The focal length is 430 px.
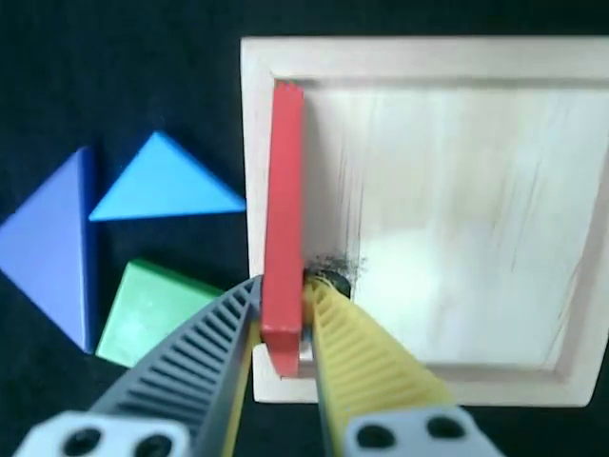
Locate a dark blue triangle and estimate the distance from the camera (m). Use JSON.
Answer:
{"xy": [52, 243], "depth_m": 0.126}

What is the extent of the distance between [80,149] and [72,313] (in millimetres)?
50

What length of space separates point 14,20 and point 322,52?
0.08m

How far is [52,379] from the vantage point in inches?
5.91

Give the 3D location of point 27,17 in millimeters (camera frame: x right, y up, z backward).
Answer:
(-72, 55, -116)

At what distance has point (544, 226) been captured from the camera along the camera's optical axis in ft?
0.43

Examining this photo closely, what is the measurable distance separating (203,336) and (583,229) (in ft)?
0.38

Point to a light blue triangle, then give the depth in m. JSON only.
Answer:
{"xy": [164, 181], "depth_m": 0.124}

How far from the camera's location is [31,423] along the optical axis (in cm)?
15.7

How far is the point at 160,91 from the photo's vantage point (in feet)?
0.40

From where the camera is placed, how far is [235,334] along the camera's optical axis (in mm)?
100

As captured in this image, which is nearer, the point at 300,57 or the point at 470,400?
the point at 300,57

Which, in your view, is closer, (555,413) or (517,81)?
(517,81)

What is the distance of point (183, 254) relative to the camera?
0.14 meters

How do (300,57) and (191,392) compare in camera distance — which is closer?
(191,392)

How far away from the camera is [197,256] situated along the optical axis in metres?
0.14

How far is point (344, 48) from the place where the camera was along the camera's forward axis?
114 mm

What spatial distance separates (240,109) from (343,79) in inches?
1.20

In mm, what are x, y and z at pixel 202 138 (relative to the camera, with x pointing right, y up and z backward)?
(-27, 25, -127)

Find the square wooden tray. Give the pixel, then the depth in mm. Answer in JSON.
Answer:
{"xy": [428, 57], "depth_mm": 115}
